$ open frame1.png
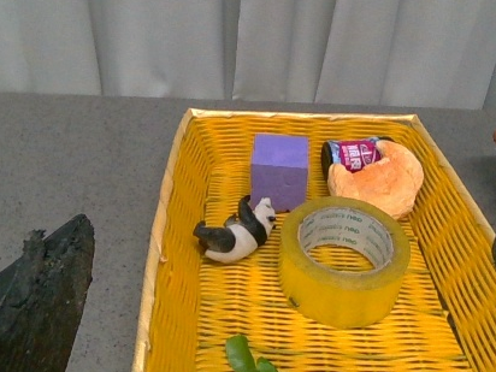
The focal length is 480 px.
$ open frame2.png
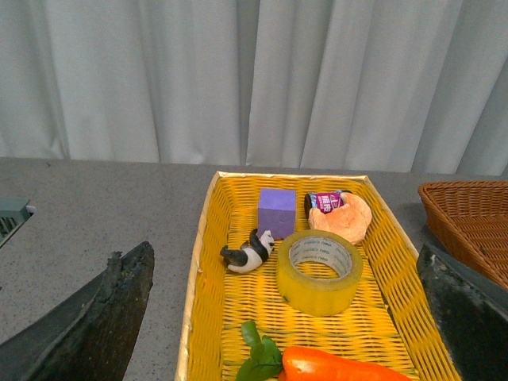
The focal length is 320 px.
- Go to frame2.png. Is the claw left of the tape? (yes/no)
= Yes.
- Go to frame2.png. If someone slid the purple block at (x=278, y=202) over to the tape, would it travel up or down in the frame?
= down
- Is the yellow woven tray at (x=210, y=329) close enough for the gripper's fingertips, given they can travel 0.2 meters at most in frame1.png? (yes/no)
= No.
